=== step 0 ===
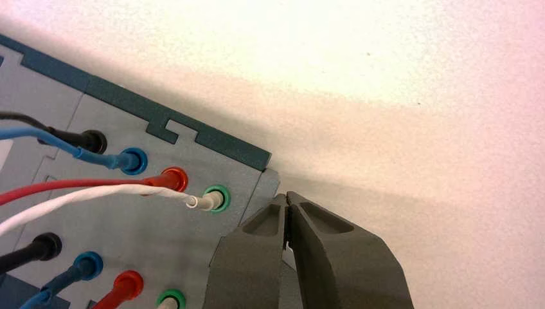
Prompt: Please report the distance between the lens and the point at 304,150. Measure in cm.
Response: 22.5

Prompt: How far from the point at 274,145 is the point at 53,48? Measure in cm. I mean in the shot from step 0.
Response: 20.5

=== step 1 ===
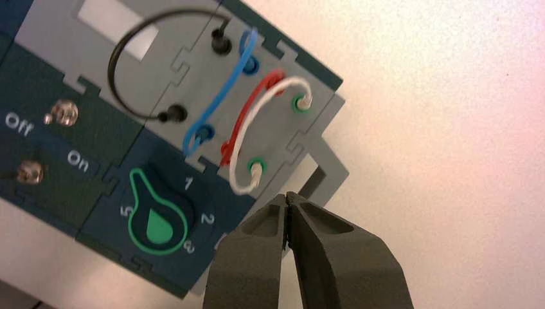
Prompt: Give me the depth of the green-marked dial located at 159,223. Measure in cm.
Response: 20.5

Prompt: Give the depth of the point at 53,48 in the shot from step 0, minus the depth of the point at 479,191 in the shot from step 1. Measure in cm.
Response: -8.3

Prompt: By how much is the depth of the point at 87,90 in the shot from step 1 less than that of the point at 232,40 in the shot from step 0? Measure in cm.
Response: 4.0

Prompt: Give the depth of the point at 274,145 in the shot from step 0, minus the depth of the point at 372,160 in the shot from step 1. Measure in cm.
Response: -7.5

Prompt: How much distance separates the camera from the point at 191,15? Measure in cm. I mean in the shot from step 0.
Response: 22.8

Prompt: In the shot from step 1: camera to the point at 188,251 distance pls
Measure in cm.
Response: 21.8

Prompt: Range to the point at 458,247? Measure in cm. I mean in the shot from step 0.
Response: 22.1

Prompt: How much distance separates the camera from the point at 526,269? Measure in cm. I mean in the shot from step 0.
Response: 21.9

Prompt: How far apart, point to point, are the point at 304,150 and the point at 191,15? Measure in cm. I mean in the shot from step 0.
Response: 14.8

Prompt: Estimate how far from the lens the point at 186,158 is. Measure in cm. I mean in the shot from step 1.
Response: 20.1

